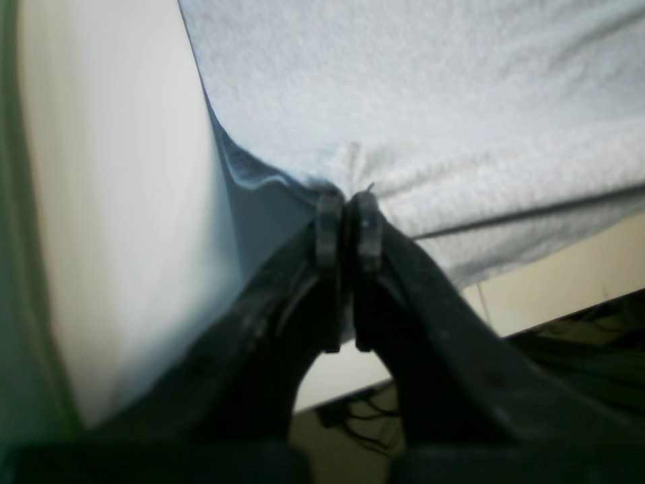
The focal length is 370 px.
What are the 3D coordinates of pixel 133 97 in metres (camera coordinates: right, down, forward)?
(-0.136, -0.105, 0.277)

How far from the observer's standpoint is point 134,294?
0.256 metres

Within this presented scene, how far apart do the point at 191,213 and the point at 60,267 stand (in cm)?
8.9

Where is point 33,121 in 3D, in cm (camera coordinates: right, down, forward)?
(-19.6, -8.2, 26.3)

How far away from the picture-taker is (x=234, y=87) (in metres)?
0.276

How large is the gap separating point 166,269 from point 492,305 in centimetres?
25.2

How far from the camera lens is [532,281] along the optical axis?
0.303m

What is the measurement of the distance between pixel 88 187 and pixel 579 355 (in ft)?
1.737

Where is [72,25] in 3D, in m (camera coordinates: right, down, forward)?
(-0.180, -0.157, 0.278)

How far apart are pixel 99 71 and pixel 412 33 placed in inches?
9.38

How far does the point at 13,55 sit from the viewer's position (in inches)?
10.44

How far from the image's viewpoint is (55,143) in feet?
0.864

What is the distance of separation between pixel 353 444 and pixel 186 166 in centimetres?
89.8

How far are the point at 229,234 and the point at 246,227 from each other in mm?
13

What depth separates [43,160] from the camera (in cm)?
26.0

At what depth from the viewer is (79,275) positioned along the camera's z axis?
9.96 inches

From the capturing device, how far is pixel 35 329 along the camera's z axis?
24.6 cm

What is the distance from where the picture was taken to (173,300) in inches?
10.16
